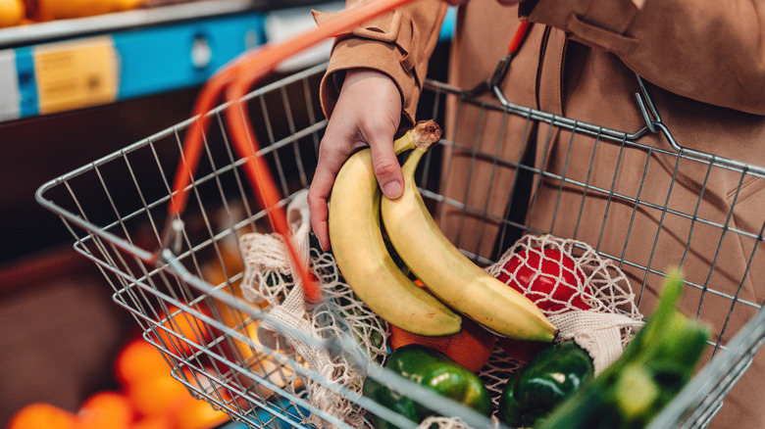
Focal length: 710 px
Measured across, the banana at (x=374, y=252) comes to four centimetres.
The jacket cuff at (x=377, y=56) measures ten centimetres across.
